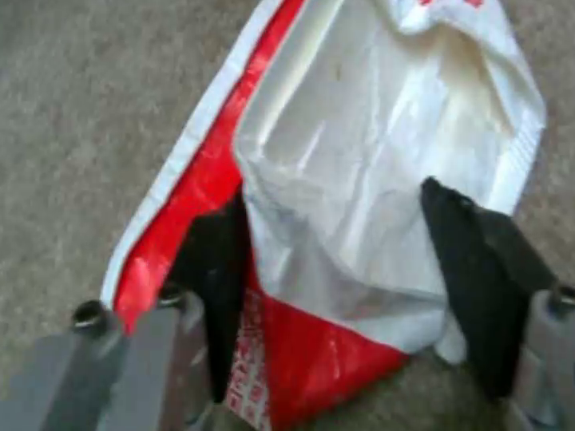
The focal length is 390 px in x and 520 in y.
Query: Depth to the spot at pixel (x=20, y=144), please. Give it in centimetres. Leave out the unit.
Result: 14.5
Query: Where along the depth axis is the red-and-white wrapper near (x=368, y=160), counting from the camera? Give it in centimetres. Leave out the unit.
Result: 13.1
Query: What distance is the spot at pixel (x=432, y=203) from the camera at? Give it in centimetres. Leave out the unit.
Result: 11.9
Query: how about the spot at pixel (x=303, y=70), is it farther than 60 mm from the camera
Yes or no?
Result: yes
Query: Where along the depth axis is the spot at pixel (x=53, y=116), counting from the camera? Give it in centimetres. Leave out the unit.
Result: 14.5
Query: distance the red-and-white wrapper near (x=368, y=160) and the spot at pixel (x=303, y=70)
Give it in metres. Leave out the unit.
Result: 0.032
